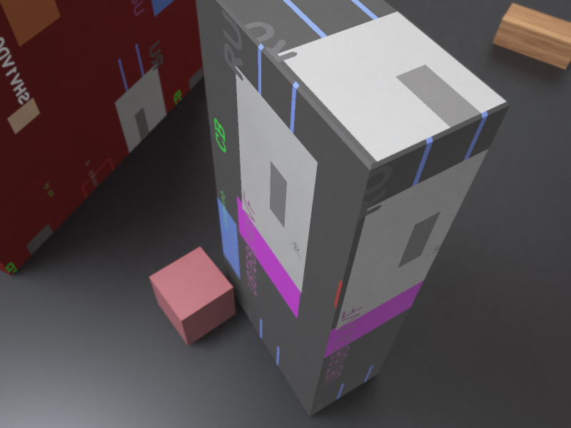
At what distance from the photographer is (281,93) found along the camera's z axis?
0.13 metres

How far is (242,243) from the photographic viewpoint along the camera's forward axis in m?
0.23

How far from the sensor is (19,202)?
277 millimetres

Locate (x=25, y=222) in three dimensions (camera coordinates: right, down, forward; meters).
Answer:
(-0.139, 0.004, 0.287)

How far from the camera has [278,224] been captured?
17.8 centimetres

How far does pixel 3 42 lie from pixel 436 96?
0.634 ft

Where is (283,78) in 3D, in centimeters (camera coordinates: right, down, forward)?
(-0.1, -3.3, 13.0)

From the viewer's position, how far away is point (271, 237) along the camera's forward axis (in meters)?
0.19

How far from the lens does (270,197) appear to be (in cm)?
17.3

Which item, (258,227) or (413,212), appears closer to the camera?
(413,212)

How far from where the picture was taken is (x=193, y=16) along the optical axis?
1.162 ft

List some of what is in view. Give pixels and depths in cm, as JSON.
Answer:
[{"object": "cube", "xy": [193, 294], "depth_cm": 25.9}]

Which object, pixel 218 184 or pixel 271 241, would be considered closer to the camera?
pixel 271 241

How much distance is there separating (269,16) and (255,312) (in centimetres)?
15.9

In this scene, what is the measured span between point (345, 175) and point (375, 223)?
0.02m

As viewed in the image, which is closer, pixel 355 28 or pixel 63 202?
pixel 355 28

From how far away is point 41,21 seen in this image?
0.24 m

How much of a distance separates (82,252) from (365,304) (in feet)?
0.63
